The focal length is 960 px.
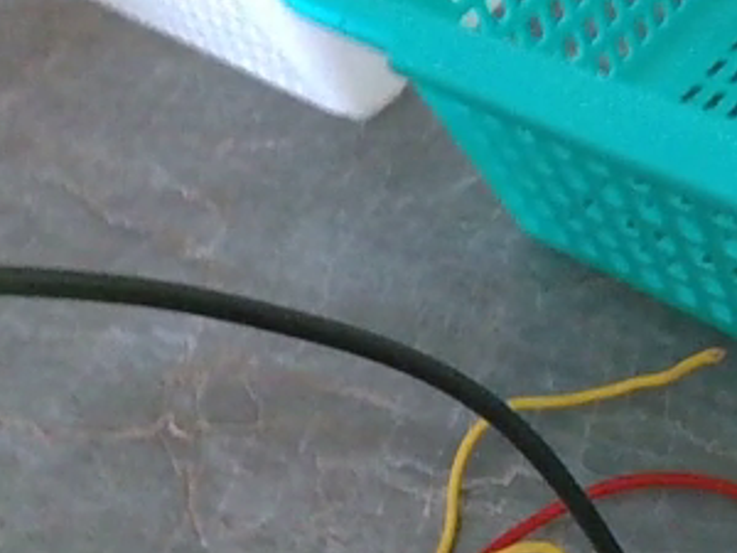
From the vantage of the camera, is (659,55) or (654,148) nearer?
(654,148)

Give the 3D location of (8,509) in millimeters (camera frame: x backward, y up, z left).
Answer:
(-284, -65, 98)

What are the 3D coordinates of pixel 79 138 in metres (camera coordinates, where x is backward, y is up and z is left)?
(-0.398, 0.054, 0.111)

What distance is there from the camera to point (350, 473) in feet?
0.843

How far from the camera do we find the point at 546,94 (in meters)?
0.170

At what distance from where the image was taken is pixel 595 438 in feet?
0.787

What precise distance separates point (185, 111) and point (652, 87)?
0.182 m

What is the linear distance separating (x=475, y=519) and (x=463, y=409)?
0.108ft

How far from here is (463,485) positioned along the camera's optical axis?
244 millimetres

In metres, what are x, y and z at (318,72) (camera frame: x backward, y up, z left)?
(-0.320, 0.067, 0.016)

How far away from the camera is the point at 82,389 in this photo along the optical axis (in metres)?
0.307

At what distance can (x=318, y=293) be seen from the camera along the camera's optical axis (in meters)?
0.303

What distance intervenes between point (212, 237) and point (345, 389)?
0.286 ft

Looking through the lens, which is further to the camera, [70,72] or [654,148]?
[70,72]

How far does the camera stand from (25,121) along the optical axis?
1.369 ft

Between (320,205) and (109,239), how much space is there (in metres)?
0.077

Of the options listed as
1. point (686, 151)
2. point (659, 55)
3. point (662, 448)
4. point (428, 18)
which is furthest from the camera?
point (659, 55)

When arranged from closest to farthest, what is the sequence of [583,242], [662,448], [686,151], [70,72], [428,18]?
[686,151] → [428,18] → [662,448] → [583,242] → [70,72]

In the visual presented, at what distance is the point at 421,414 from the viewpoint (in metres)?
0.262

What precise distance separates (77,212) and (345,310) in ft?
0.409

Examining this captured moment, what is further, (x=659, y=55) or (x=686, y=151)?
(x=659, y=55)

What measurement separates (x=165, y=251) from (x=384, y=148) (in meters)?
0.082

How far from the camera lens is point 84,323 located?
32.6 centimetres
